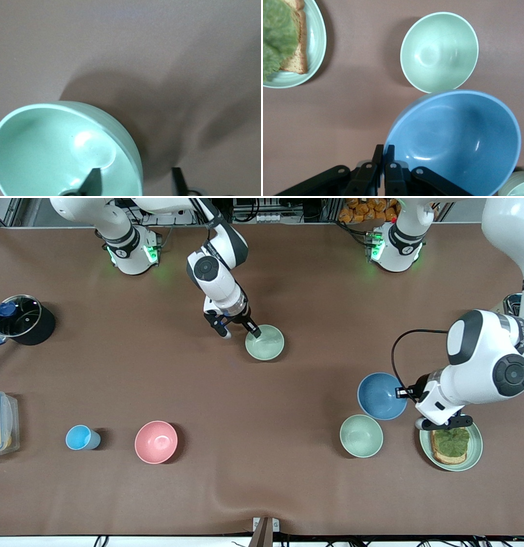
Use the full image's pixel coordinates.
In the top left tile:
How much should the claw move across and up or down to aim at the green bowl at (x=53, y=154)? No need to be exact. Spell it out. Left eight centimetres / up one centimetre.
Give the along-axis distance from the fingertip plane to the green bowl at (x=53, y=154). No need to be exact. Spell it out. Three centimetres.
